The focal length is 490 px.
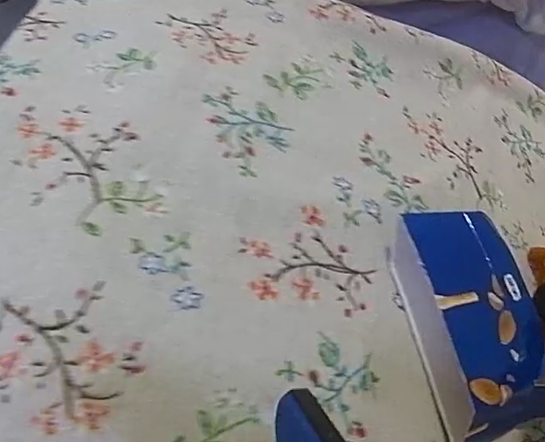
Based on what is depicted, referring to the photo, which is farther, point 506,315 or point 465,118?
point 465,118

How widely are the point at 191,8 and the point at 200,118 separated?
0.100 m

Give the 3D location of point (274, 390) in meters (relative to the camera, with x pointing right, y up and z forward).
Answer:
(0.003, -0.059, 0.167)

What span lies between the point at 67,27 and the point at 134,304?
18.0 centimetres

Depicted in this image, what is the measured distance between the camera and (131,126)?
213mm

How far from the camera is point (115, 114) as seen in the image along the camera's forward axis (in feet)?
0.710

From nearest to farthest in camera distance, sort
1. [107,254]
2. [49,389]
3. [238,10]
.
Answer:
[49,389] → [107,254] → [238,10]

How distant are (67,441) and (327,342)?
0.103m

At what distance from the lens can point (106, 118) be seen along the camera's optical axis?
213 mm

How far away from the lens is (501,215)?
0.277 meters

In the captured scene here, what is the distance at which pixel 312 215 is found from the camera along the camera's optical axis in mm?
217

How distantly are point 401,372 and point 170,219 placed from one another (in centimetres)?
11.4

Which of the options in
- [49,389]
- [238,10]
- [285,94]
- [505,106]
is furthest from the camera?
[505,106]

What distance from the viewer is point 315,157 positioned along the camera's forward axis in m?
0.241

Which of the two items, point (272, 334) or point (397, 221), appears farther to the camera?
point (397, 221)

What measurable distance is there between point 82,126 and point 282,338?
0.128 m

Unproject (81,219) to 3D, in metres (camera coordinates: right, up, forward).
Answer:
(-0.073, 0.001, 0.178)

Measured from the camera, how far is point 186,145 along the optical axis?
0.217m

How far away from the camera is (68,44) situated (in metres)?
0.243

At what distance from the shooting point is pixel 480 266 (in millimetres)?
217

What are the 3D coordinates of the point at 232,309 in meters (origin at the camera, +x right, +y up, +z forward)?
(-0.014, -0.032, 0.179)

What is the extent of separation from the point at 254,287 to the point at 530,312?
0.140 meters

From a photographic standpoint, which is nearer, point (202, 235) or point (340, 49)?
point (202, 235)
